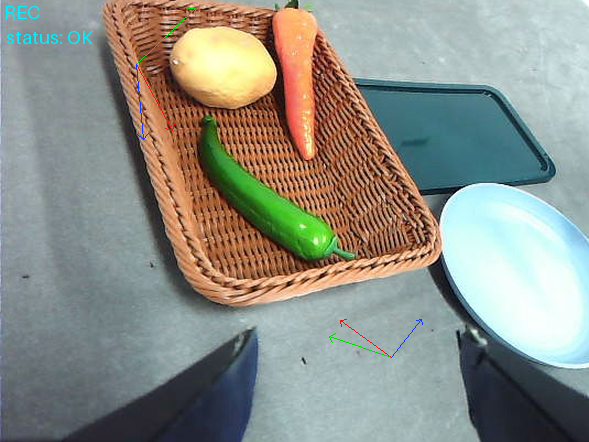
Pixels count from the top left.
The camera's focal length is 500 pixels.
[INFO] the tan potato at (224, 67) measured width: 83 mm.
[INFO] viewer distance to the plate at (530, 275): 490 mm.
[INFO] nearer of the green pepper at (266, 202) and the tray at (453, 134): The green pepper.
